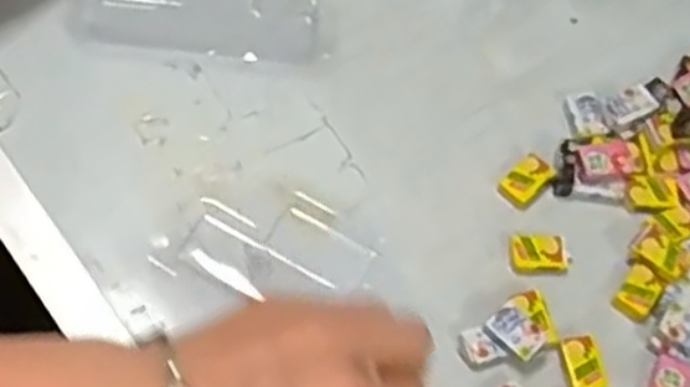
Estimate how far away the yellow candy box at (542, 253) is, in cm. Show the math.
Edges: (508, 255), (568, 252)
True span ≈ 2.9 cm
Apparent span = √((568 - 508)² + (255 - 252)²) = 60 px
Focal length ≈ 930 px
Depth = focal length · true span / apparent span = 930 · 2.9 / 60 = 45.0 cm
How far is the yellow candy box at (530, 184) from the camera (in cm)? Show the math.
Edges: (545, 161), (507, 200)
True span ≈ 2.7 cm
Apparent span = √((545 - 507)² + (200 - 161)²) = 54 px
Depth = focal length · true span / apparent span = 930 · 2.7 / 54 = 46.5 cm
